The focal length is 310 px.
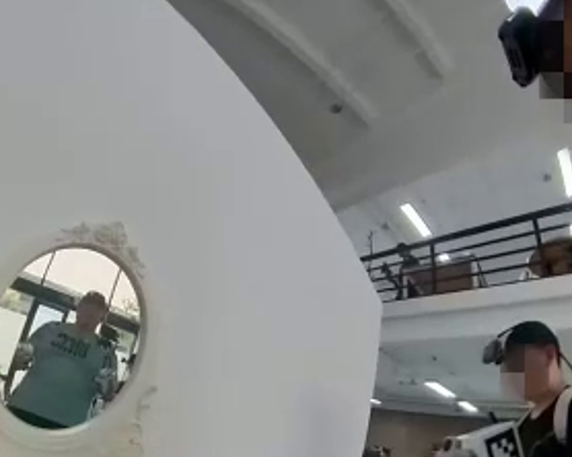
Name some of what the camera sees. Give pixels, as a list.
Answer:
- mirror [64,338]

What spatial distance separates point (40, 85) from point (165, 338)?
1006 millimetres

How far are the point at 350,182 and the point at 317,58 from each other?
87.44 inches

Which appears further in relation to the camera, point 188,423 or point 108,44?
point 108,44

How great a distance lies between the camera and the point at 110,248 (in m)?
0.85

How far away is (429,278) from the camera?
13.868 ft

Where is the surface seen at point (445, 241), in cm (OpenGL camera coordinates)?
(219.5, -10.6, -444.5)

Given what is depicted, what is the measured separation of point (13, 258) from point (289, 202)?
127.2 cm

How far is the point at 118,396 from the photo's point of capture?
28.82 inches

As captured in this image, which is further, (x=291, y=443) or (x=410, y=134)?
(x=410, y=134)

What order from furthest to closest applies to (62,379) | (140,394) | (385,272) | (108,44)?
1. (385,272)
2. (108,44)
3. (140,394)
4. (62,379)

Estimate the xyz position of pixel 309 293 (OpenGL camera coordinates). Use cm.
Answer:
(12.3, -31.0, -155.1)

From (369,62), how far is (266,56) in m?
1.68

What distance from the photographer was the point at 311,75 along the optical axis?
5493 mm

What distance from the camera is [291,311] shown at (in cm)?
140.3

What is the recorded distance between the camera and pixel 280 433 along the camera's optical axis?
3.815ft

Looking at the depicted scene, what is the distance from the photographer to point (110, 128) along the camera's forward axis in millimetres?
1011

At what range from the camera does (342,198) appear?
630.9 cm
